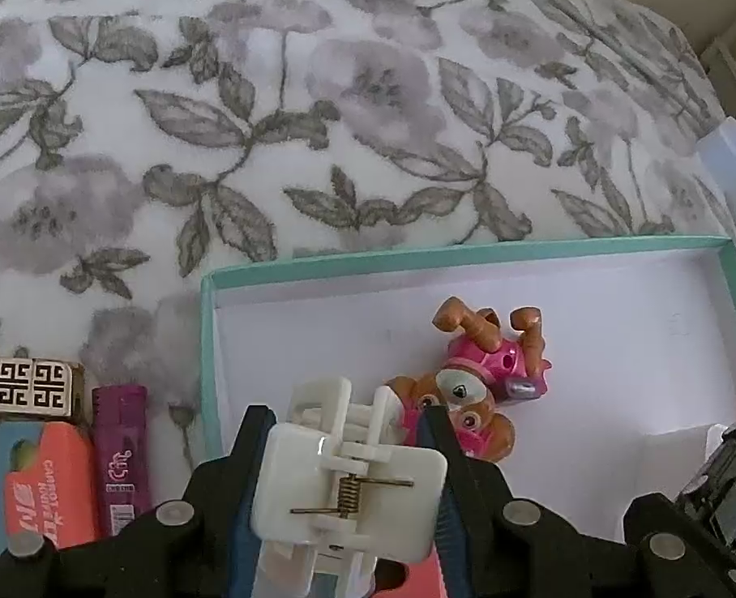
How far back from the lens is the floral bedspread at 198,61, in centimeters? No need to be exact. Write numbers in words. Twenty-one centimetres.
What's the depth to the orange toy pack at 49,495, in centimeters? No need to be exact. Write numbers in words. Thirteen centimetres.
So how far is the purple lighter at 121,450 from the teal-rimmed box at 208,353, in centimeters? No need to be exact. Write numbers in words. Five centimetres.
